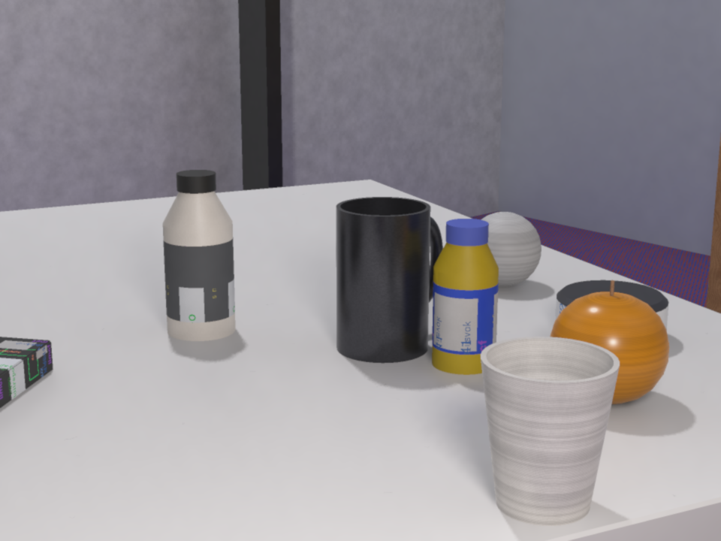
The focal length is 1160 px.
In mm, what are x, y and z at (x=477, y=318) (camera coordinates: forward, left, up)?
(808, -82, -33)

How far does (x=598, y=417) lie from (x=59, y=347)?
17.80 inches

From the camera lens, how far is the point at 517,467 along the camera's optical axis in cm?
59.4

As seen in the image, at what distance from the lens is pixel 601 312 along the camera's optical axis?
738 mm

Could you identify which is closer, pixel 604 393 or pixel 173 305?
pixel 604 393

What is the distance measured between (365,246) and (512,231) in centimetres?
22.4

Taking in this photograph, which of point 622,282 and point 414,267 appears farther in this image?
point 622,282

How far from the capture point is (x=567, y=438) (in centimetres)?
58.1

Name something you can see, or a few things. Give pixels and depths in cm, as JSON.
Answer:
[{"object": "mug", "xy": [384, 277], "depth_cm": 82.5}, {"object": "cup", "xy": [547, 424], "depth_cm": 57.8}]

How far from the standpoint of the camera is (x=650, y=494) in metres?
0.636

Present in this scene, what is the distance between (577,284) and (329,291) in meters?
0.226

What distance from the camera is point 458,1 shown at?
4.666 meters

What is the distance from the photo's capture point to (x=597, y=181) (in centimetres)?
466.0

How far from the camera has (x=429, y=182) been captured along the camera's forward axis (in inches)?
187.31

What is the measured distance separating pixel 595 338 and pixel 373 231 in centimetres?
17.8

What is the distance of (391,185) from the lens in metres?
4.615

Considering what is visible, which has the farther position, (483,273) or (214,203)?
(214,203)

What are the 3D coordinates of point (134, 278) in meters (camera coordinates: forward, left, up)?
(1.062, 0.208, -0.007)
